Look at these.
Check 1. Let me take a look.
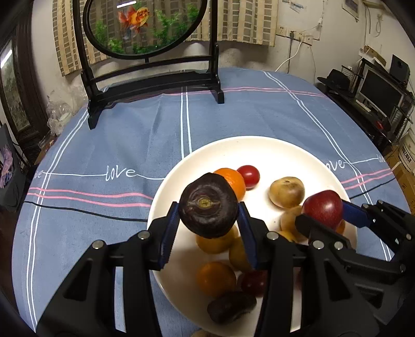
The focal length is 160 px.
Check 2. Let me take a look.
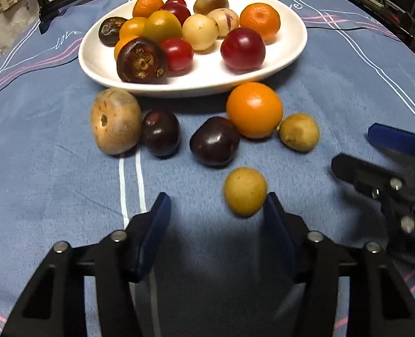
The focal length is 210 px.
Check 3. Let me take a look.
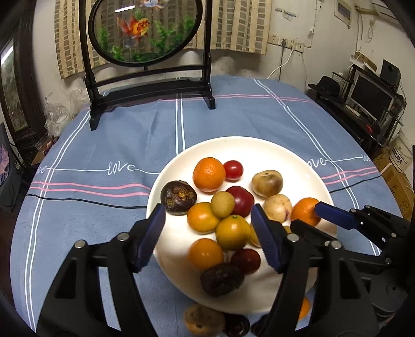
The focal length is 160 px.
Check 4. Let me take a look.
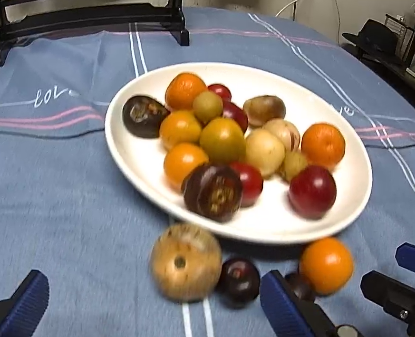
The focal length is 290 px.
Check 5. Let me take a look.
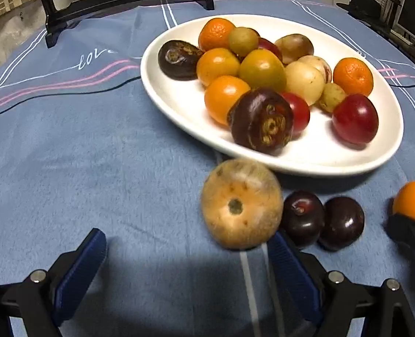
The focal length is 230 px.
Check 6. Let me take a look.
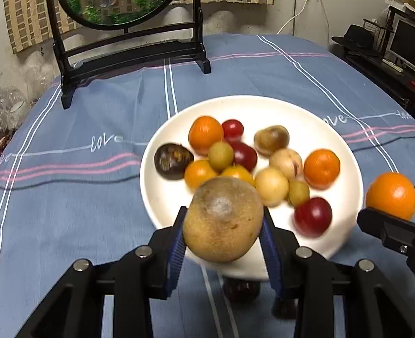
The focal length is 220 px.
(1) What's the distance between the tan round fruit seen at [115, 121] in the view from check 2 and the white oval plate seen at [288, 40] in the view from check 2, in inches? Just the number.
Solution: 7.6
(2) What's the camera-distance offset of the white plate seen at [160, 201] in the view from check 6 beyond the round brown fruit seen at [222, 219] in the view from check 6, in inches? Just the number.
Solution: 5.1
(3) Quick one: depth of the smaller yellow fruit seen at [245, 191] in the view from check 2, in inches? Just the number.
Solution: 4.3
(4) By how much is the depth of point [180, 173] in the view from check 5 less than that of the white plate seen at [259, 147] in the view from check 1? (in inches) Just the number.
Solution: 3.1
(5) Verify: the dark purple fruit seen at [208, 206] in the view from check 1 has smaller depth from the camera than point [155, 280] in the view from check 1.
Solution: Yes.
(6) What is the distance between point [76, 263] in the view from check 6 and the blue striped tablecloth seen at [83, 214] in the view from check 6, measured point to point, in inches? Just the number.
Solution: 7.2
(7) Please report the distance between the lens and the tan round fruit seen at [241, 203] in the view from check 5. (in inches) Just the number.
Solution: 4.2
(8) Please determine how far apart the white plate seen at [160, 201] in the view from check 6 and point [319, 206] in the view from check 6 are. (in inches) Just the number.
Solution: 6.2
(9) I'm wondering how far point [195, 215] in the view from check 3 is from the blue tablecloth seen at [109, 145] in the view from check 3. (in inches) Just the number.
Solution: 9.9
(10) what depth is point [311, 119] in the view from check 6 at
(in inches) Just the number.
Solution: 11.0
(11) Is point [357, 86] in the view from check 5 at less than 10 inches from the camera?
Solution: Yes.
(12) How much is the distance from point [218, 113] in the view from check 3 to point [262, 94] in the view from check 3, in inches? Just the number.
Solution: 7.8
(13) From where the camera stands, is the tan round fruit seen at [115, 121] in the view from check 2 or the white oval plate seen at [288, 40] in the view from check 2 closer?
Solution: tan round fruit
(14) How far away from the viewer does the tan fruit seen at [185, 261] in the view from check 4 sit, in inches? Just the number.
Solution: 6.3
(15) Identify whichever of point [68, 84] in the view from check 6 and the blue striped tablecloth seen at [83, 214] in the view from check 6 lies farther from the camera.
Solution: point [68, 84] in the view from check 6
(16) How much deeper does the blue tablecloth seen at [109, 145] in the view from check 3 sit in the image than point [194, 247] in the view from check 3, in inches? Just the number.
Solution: 5.8
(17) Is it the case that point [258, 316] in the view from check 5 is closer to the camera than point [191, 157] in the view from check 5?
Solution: Yes.
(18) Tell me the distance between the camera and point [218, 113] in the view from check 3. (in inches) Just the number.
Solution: 15.7
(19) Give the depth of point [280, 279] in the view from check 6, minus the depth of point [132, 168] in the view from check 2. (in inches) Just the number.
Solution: -2.7
